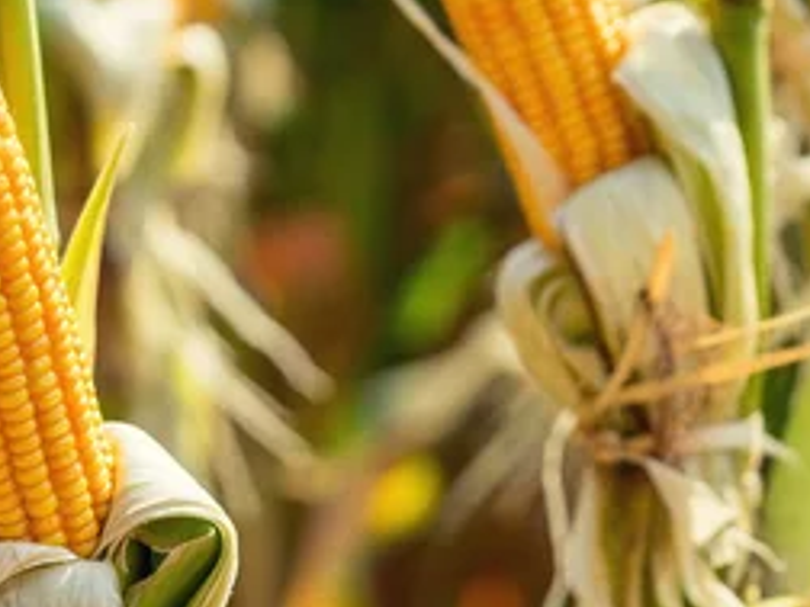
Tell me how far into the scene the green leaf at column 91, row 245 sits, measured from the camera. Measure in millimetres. In this image, the depth of the green leaf at column 91, row 245 is roughly 1102 millimeters.
